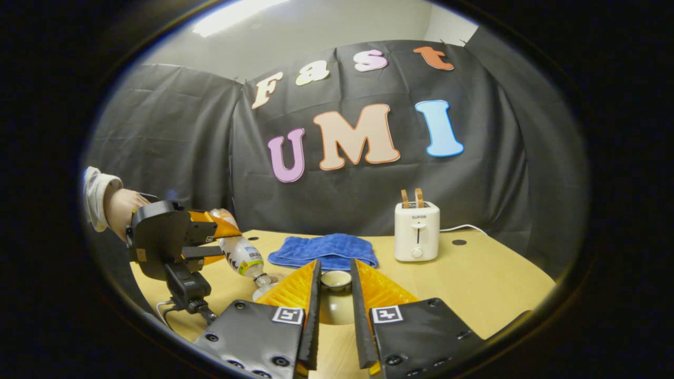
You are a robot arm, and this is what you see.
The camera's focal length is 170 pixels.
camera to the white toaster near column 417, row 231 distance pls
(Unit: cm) 38.7 cm.
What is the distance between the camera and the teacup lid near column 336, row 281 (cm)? 11.5 cm.
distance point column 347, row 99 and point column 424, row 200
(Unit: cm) 69.0 cm.
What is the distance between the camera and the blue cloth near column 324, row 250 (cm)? 47.2 cm.
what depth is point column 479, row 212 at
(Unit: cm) 52.7 cm.
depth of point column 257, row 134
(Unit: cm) 100.6 cm.
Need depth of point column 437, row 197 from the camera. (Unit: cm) 61.4 cm.
